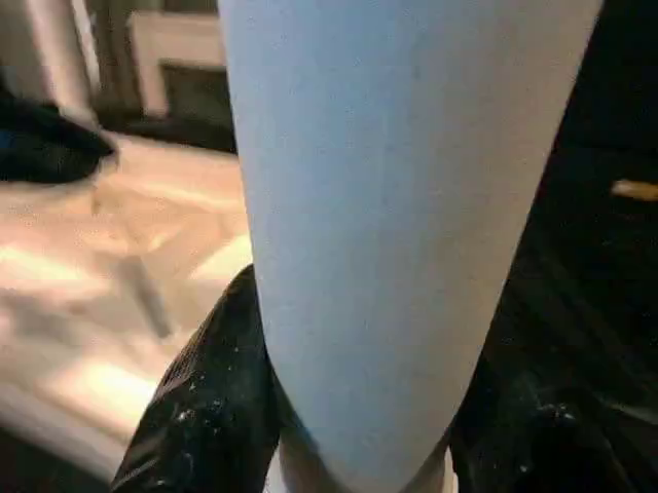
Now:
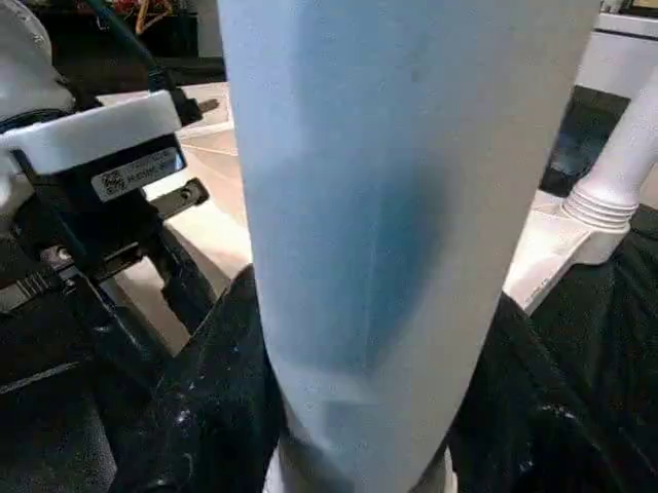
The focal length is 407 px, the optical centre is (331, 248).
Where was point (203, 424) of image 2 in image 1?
on the gripper
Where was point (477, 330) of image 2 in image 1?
on the gripper
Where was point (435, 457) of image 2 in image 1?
on the gripper
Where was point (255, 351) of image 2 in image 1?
on the gripper
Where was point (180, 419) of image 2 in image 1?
on the gripper
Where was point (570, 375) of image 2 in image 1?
on the gripper
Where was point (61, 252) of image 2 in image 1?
out of view
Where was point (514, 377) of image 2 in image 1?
on the gripper
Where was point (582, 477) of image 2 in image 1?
on the gripper
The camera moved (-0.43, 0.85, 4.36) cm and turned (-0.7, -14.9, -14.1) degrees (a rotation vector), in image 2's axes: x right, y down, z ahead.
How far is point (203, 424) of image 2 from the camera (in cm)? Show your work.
Same point in image 1: it moves with the camera, so can't triangulate
Depth ≈ 5.8 cm
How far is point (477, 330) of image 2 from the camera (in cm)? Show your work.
Same point in image 1: it moves with the camera, so can't triangulate
Depth ≈ 6.4 cm
